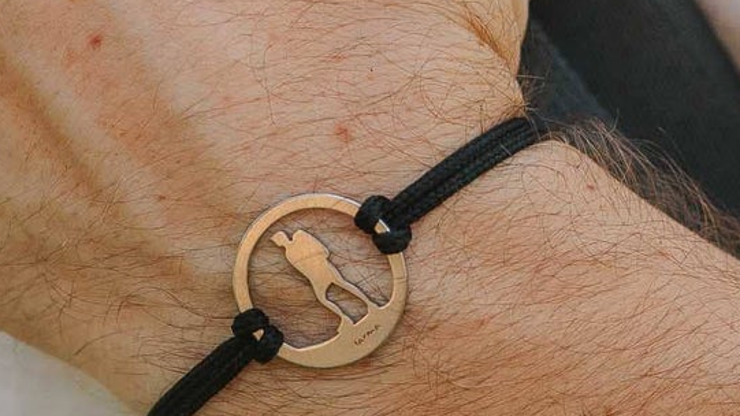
### Compute the depth of the bracelet seen at (331,281) in camera coordinates.
about 11.9 in

### Distance of the gold circular charm from the lens?
about 11.9 in

### how far away is the spot at pixel (482,119) from the spot at pixel (594,245)
about 0.8 in

### Could you estimate how far the spot at pixel (568,36) is from the camera?
about 13.0 in

### Measure the spot at pixel (568,36) to the bracelet seen at (331,281), straight line.
about 2.0 in

### Estimate the distance that separates the gold circular charm seen at (326,285) and the spot at pixel (309,267).
about 0.1 in

### How far off is the spot at pixel (482,119) from whoever took this picture?
about 12.1 in

